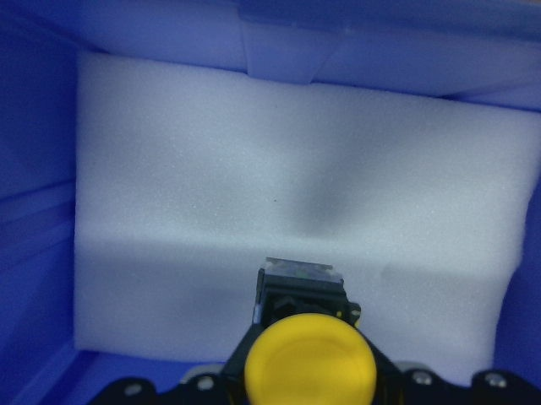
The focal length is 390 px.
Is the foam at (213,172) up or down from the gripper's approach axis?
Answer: Up.
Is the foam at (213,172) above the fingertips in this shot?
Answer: Yes.
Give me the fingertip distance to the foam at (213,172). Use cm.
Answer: 10.9 centimeters.
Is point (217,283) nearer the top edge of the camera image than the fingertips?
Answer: Yes.
